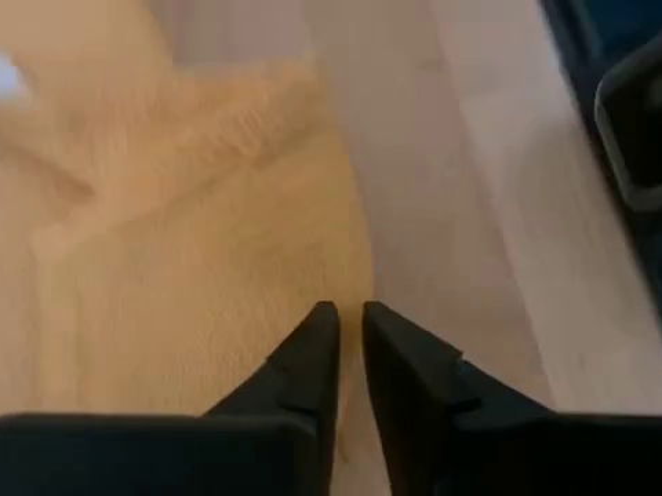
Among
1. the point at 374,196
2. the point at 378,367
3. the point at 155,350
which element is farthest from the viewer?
the point at 374,196

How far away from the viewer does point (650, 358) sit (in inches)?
5.97

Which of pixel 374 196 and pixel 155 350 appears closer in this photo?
pixel 155 350

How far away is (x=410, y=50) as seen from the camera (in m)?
0.17

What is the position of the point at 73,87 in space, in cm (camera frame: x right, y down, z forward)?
(-8.4, -5.2, 14.1)

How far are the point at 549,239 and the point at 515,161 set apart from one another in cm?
3.0

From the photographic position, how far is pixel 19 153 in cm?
13.7

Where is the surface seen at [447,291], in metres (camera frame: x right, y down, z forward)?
(0.038, 0.014, 0.147)

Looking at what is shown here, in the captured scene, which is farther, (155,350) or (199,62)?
(199,62)

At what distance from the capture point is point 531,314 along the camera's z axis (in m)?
0.15

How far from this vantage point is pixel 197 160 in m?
0.14

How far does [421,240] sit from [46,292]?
11.8 centimetres

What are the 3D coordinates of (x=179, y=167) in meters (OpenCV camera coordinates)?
(-0.047, -0.025, 0.137)

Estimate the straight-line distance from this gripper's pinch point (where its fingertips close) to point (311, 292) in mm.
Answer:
30

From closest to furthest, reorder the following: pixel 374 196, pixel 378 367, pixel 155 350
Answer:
1. pixel 378 367
2. pixel 155 350
3. pixel 374 196

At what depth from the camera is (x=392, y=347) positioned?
0.08 metres

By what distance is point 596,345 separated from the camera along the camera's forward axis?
0.493 feet

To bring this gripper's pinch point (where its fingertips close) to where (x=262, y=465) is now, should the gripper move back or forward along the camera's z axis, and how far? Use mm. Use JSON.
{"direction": "back", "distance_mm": 74}

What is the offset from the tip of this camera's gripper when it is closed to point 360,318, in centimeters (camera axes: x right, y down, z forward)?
(0.5, 0.1, 2.9)

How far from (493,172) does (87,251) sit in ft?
0.45

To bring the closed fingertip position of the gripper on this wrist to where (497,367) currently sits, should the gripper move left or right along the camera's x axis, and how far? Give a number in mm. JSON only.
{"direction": "right", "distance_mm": 48}

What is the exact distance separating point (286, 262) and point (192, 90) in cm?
6.5

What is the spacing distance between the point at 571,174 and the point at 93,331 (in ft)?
0.55

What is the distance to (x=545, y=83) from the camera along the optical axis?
0.17m

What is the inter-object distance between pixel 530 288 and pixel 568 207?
34mm

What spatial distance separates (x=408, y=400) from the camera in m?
0.07
